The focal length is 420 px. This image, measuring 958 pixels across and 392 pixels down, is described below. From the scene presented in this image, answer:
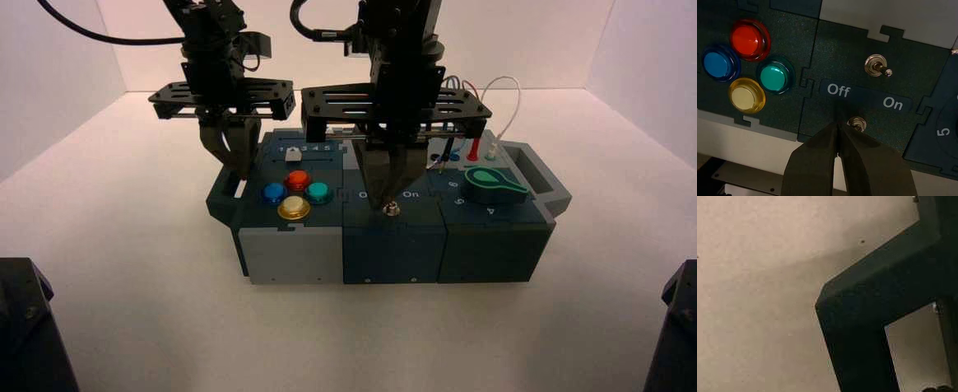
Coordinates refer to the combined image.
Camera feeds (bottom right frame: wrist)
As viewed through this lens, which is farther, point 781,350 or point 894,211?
point 781,350

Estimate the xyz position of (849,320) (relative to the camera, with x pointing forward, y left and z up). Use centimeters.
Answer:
(11.6, -0.6, -0.7)

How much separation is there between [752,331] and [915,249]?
12.6 centimetres

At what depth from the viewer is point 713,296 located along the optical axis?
21.2cm

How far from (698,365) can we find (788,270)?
0.070 m

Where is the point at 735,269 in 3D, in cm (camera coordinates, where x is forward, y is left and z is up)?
(20.7, 4.1, 1.1)

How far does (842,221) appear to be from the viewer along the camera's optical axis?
19.4 cm

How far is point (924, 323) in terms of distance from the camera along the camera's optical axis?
8.03 inches

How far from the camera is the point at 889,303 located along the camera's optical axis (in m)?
0.113

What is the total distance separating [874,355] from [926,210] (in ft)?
0.141

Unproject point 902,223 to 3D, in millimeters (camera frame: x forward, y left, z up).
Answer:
(190, -34, 32)

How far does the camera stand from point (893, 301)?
0.113 metres

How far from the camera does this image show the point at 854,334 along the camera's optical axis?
0.117 meters

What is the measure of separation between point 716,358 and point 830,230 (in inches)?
3.44

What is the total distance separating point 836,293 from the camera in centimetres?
11.6

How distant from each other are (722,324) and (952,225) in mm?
142

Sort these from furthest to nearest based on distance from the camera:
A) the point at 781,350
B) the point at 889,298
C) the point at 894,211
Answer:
1. the point at 781,350
2. the point at 894,211
3. the point at 889,298

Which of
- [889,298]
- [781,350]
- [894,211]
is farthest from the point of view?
[781,350]

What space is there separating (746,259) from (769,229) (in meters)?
0.018

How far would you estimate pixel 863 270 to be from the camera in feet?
0.391

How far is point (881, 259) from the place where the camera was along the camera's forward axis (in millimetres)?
119
